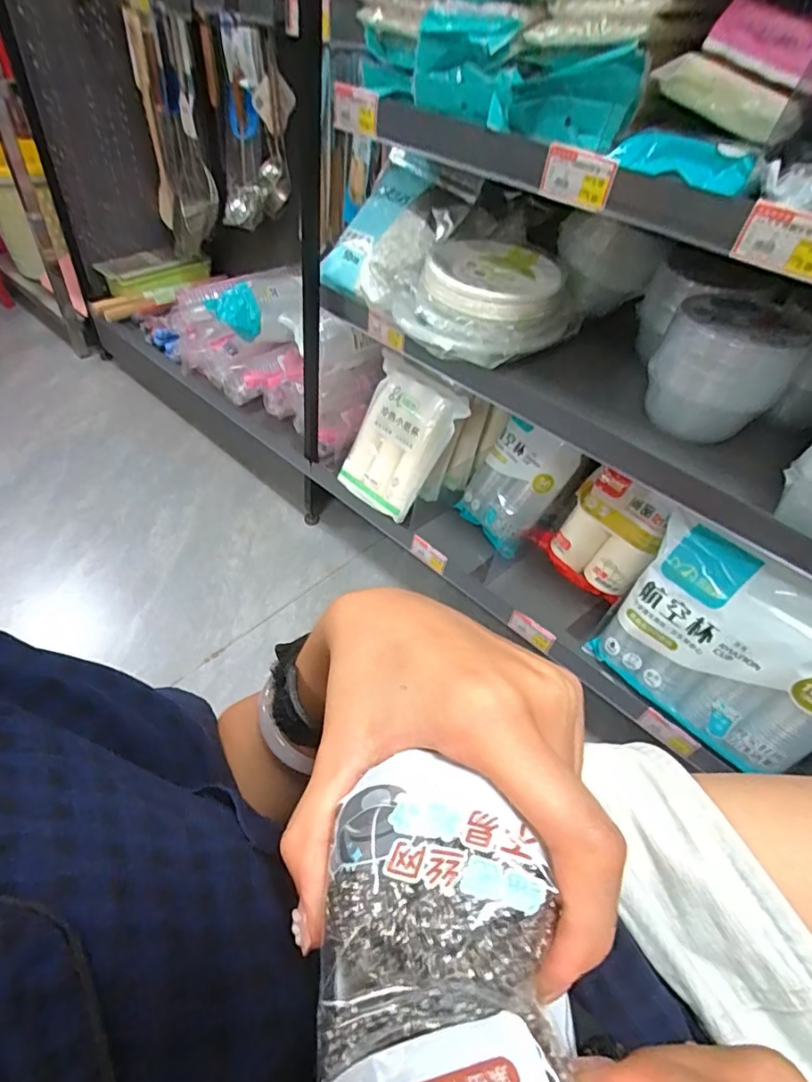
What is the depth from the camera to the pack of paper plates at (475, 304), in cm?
70.9
